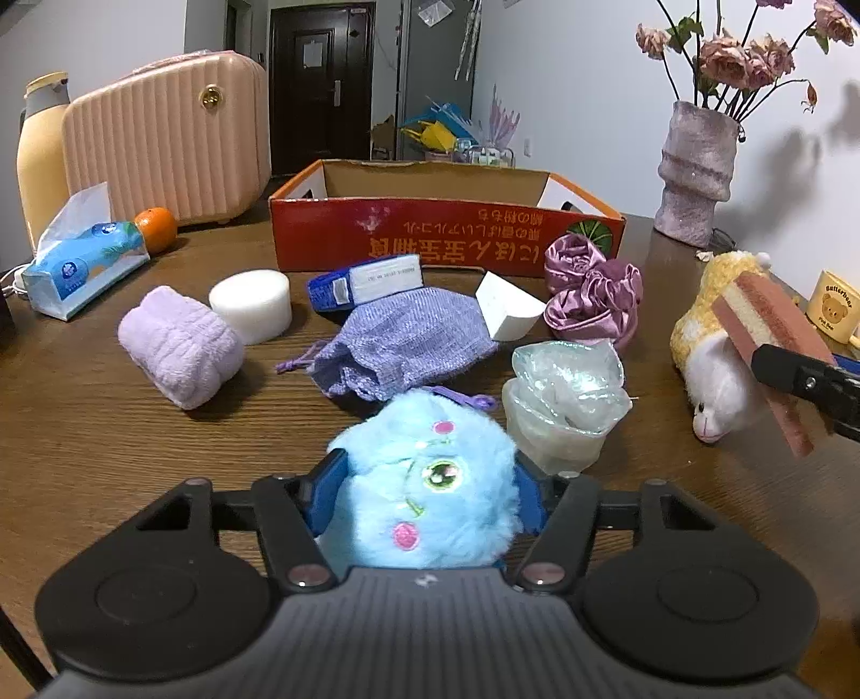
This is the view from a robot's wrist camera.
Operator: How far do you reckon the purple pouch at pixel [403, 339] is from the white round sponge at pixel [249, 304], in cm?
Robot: 11.7
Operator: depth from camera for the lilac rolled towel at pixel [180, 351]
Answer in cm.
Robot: 18.3
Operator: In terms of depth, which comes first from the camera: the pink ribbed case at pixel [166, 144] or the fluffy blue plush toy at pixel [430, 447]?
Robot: fluffy blue plush toy
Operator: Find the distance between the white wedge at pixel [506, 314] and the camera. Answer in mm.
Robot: 229
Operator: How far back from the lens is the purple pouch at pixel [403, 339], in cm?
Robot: 20.0
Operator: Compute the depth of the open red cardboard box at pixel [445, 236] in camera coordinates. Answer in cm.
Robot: 33.7
